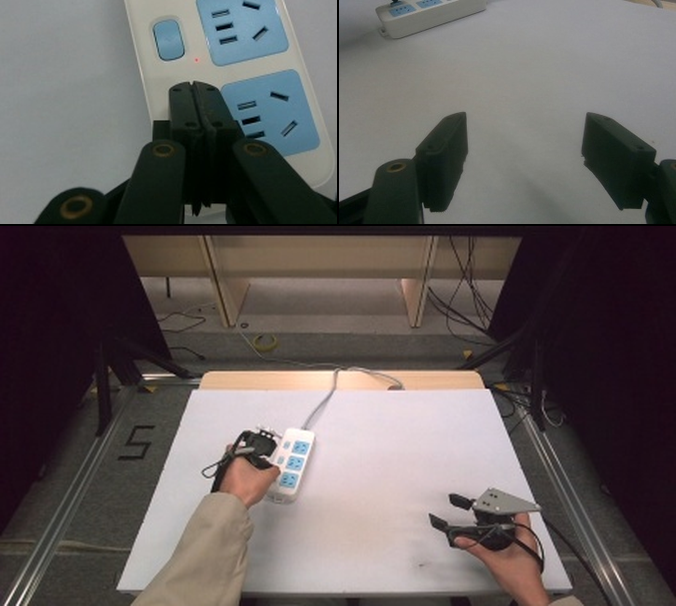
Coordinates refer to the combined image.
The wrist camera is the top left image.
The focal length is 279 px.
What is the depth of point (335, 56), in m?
0.149
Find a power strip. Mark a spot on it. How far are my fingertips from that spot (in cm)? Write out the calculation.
Where the fingertips would meet: at (193, 104), depth ≈ 11.4 cm
Power strip: at (257, 28), depth ≈ 12.2 cm
Forward = object depth - fingertip depth = 12.2 - 11.4 = 0.8 cm
Right of the fingertips ≈ 2.9 cm
Down from the fingertips ≈ -3.3 cm
Distance = √(forward² + right² + down²) = √(0.8² + 2.9² + (-3.3)²) = 4.5 cm
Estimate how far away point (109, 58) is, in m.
0.152
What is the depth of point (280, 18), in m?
0.122
